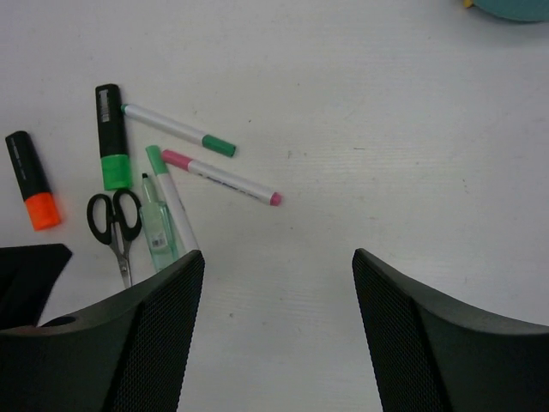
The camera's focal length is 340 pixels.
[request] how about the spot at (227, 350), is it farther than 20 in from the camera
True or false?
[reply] False.
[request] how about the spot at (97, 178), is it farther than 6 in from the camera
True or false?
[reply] True.
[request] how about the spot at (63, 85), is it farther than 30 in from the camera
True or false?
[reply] False.
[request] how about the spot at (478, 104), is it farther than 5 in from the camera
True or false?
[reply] True.
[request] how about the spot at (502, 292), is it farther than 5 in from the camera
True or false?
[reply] True.
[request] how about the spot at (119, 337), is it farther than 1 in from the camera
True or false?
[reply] True.
